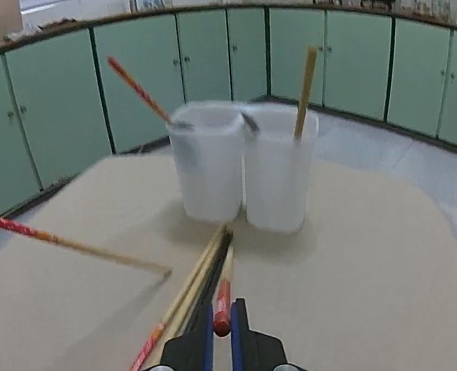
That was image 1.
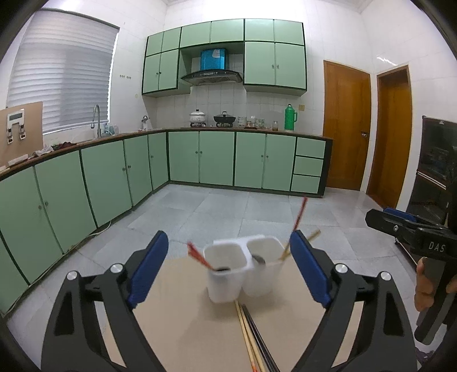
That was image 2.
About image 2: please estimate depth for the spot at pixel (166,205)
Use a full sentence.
The camera's distance to the spot at pixel (166,205) comes out to 179 cm.

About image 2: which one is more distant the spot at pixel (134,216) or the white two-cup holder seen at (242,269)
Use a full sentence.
Between the spot at pixel (134,216) and the white two-cup holder seen at (242,269), the more distant from the lens is the spot at pixel (134,216).

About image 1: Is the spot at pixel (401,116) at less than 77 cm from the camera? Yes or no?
no

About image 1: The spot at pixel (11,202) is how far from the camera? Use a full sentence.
The estimated depth of the spot at pixel (11,202) from the camera is 129 cm.

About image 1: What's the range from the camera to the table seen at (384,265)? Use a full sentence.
The camera sees the table seen at (384,265) at a depth of 30 cm.

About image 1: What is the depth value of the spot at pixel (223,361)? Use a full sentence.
The range from the camera to the spot at pixel (223,361) is 23 cm.

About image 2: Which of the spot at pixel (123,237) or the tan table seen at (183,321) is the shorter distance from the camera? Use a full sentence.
Measured from the camera, the closer of the spot at pixel (123,237) and the tan table seen at (183,321) is the tan table seen at (183,321).

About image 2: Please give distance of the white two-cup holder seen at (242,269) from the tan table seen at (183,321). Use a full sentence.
Measured in 3D, the distance from the white two-cup holder seen at (242,269) to the tan table seen at (183,321) is 17 cm.

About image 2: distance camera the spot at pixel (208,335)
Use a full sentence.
The spot at pixel (208,335) lies at roughly 23 cm from the camera.

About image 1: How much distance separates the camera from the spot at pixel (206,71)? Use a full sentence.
The camera sees the spot at pixel (206,71) at a depth of 194 cm.

